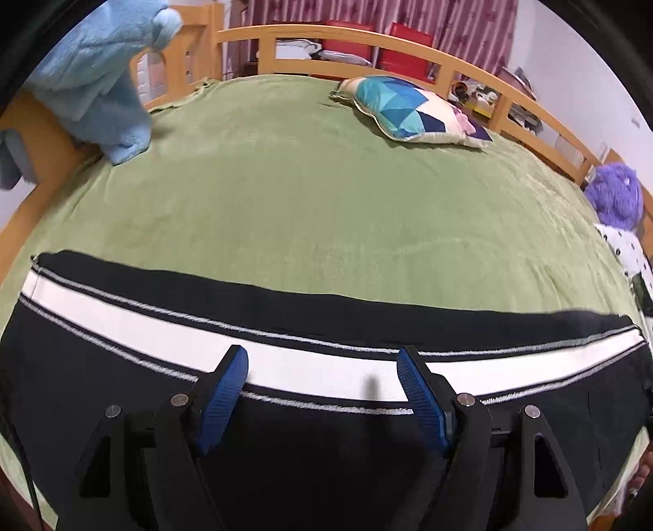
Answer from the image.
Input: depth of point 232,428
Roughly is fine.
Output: Depth: 0.13 meters.
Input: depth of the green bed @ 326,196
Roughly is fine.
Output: Depth: 0.29 meters.
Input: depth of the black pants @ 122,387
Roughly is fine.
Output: Depth: 0.13 meters.
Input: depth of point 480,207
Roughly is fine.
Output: Depth: 0.34 meters.
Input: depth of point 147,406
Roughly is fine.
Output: Depth: 0.13 meters.
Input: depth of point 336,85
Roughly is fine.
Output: Depth: 0.65 meters.
